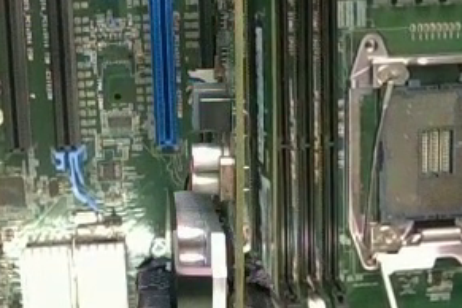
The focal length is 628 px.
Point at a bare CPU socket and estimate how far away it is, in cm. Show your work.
Position in the image: (435, 139)
Edges: (437, 86), (437, 218)
Span in pixels = 218 - 86 = 132 px
Real span ≈ 5.8 cm
Depth = focal length × real span / span in pixels = 628 × 5.8 / 132 = 27.6 cm
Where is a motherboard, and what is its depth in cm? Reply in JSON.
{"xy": [96, 91], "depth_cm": 26.0}
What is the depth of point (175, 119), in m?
0.260
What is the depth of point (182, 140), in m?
0.264
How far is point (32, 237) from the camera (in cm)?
26.6
